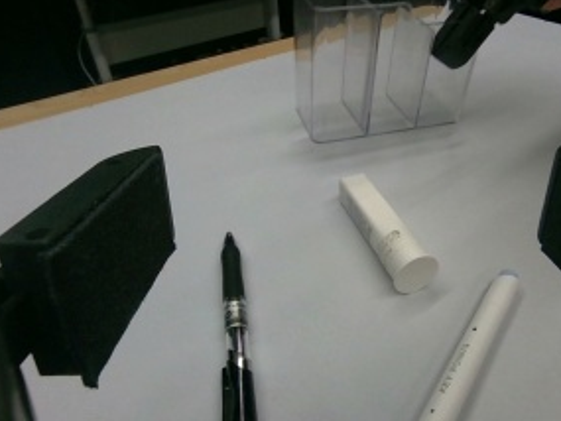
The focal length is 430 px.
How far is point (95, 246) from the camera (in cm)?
6.9
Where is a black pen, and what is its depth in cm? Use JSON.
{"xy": [231, 313], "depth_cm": 21.7}
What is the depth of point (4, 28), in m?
1.527
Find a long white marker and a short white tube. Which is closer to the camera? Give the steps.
Long white marker: pixel (471, 343), depth ≈ 19.8 cm
Short white tube: pixel (388, 231), depth ≈ 24.4 cm
Compare the depths: 19.8 < 24.4
Answer: long white marker
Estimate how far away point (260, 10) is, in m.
1.895
